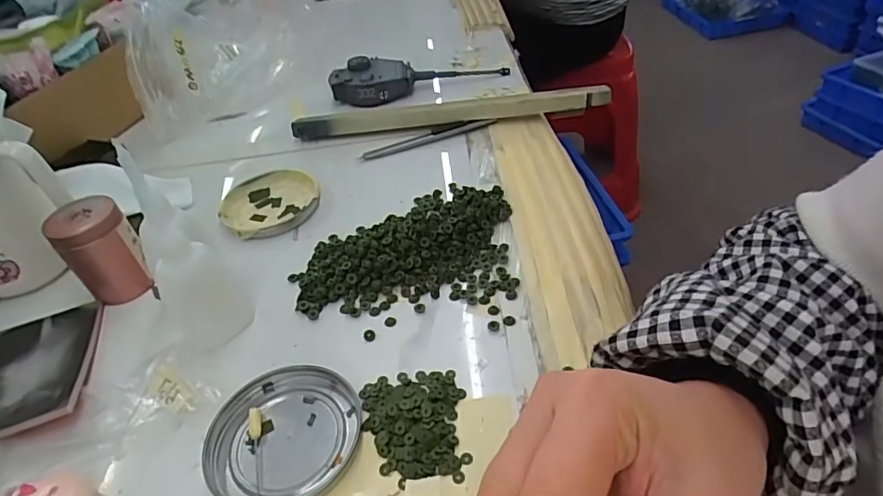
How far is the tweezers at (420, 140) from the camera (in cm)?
48.7
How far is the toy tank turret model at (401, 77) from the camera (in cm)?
56.7
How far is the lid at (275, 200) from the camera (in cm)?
43.6
